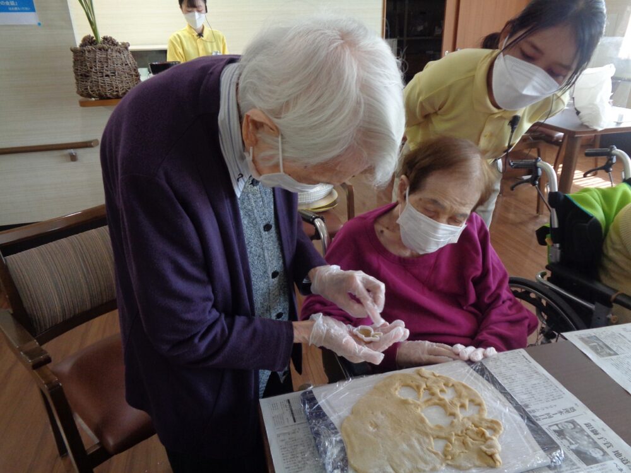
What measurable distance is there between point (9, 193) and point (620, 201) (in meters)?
3.51

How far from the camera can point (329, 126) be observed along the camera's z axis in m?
0.65

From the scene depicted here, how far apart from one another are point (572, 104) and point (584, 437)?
398 centimetres

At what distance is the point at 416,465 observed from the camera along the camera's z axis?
0.72m

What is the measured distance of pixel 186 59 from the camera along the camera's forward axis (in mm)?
3643

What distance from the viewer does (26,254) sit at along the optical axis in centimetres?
125

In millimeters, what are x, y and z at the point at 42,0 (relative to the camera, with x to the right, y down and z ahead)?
(-1602, -1387, 2438)

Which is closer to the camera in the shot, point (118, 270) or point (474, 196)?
point (118, 270)

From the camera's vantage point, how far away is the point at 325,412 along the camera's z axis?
0.80m

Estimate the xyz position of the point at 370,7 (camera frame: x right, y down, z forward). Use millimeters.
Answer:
(536, -2247, 4078)

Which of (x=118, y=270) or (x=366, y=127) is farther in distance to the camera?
(x=118, y=270)

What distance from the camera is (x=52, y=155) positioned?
2.86m

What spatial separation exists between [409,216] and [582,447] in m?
0.68

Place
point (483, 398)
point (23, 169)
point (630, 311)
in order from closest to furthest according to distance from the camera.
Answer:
point (483, 398) → point (630, 311) → point (23, 169)

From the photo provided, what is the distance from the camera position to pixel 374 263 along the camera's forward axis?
4.23 ft

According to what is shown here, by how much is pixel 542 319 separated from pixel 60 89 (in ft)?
9.98

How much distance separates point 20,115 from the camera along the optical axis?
8.83ft

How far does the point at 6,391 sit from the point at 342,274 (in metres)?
1.89

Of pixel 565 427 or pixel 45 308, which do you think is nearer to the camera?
pixel 565 427

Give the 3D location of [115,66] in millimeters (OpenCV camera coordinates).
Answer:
(-1122, -952, 2324)

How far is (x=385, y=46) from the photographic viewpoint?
697 millimetres

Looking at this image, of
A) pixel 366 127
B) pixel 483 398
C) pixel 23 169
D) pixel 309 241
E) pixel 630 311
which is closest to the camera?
pixel 366 127

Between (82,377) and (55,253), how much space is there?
405 millimetres
